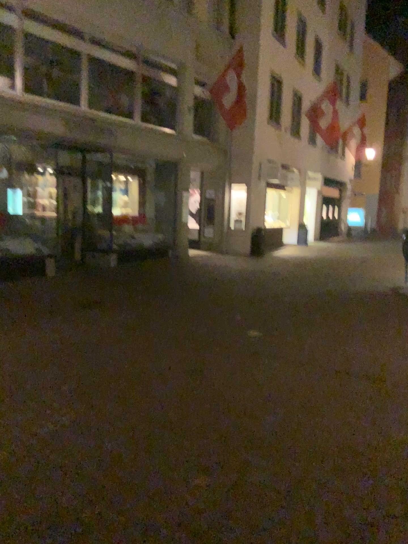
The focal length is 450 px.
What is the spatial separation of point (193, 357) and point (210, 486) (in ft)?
7.78

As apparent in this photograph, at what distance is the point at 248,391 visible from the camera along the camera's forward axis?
3922mm

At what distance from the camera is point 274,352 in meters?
4.92

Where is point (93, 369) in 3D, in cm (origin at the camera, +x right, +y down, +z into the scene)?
(-113, 107, 466)

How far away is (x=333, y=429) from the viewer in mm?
3160

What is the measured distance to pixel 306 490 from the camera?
2.48 meters

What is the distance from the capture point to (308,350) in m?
4.94

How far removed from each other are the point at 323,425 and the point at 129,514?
4.99 ft

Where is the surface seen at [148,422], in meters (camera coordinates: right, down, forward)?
(-0.41, 1.18, 3.40)

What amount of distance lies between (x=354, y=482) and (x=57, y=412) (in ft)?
7.65

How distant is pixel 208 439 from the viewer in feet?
10.2

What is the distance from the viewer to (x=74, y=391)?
4.11m

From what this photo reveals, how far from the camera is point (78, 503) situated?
2.47 metres

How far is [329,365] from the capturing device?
14.6 feet

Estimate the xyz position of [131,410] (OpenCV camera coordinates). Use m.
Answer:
(-0.58, 1.16, 3.64)
